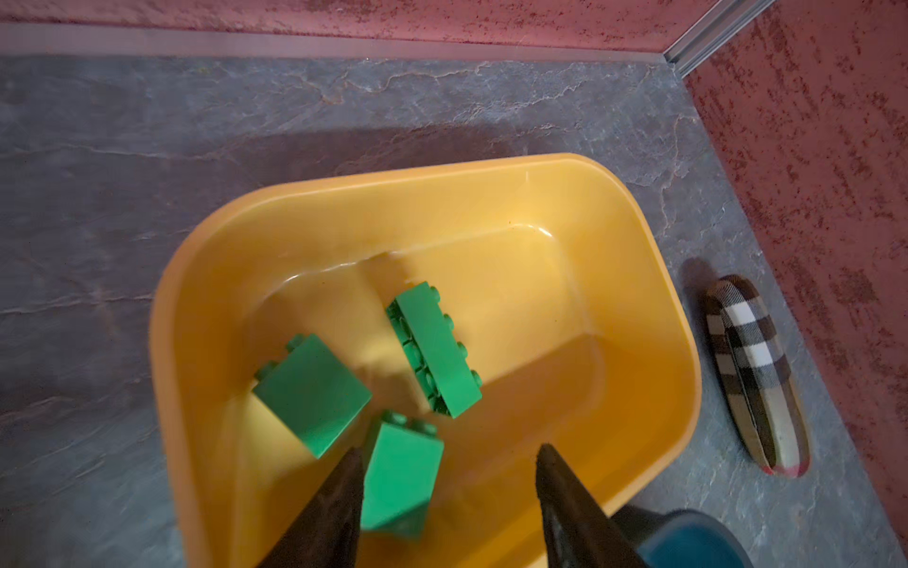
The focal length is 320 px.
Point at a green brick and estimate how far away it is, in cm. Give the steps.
Pixel: (307, 387)
Edges: (282, 361), (346, 427)
Apparent size = √((346 − 282)² + (427 − 361)²) = 92 px
Real size ≈ 3.8 cm
Depth = focal length × real size ÷ apparent size = 320 × 3.8 ÷ 92 = 13.2 cm
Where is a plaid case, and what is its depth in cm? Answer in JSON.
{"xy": [752, 361], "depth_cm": 26.1}
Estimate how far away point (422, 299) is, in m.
0.164
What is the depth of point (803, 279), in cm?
40.1
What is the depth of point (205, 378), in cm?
11.4
